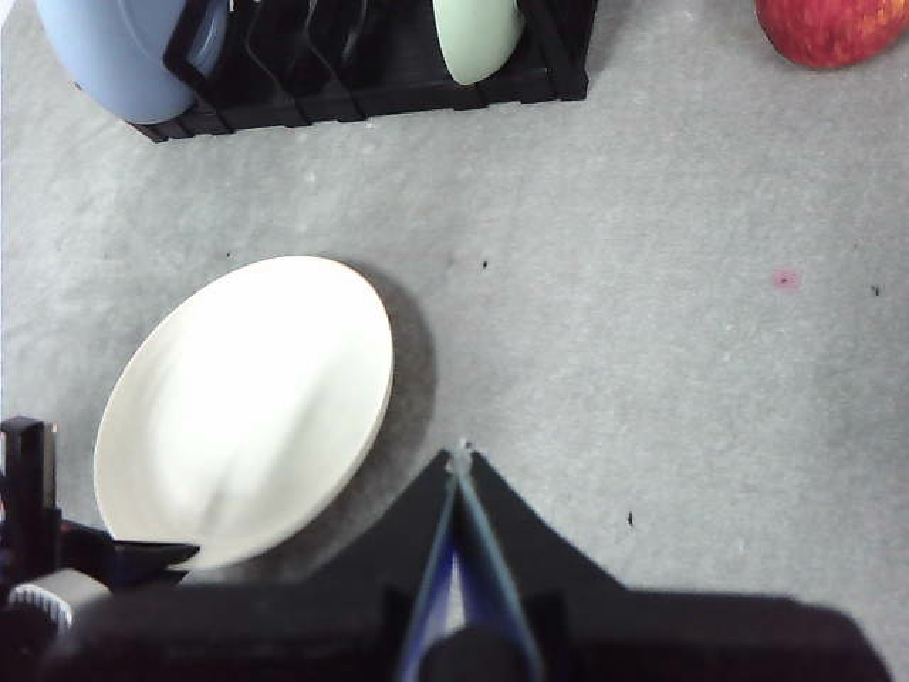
- On which side of the red apple seen at (821, 34), left or right as the camera sees it, should a brace go so it doesn't tip when the gripper pushes it sideways?
[A] left
[B] right
- B
- With col = int(2 * x / width), which index would the plate seen at (245, 412) get, column 1 or column 0?
[A] column 1
[B] column 0
- B
- Would nudging the red apple seen at (821, 34) a little to the left in the camera's view make the gap between the red apple seen at (821, 34) and the gripper larger or smaller?
[A] smaller
[B] larger
- A
- Which way should the plate seen at (245, 412) slide to get closer to the centre of the photo, left or right?
[A] right
[B] left
- A
